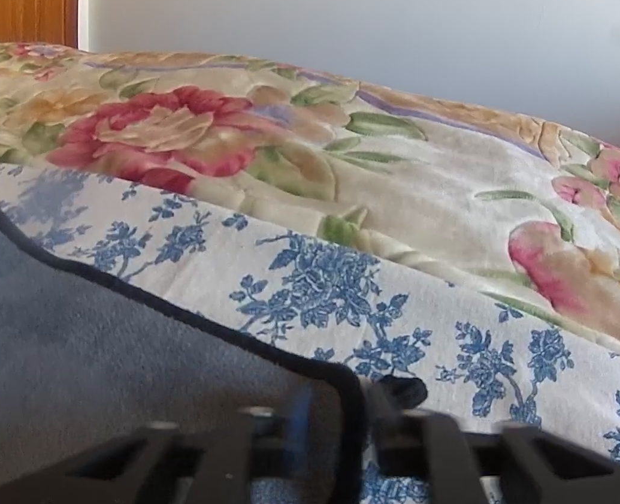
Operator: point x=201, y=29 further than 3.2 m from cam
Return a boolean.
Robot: False
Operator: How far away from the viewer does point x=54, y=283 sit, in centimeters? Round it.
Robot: Somewhere near 21 cm.
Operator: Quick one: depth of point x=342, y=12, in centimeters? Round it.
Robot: Estimated at 125 cm.
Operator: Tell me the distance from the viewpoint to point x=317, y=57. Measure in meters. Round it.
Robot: Roughly 1.36 m.
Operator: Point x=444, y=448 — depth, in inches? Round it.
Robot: 3 in, roughly.
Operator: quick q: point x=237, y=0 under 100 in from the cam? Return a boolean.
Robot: True
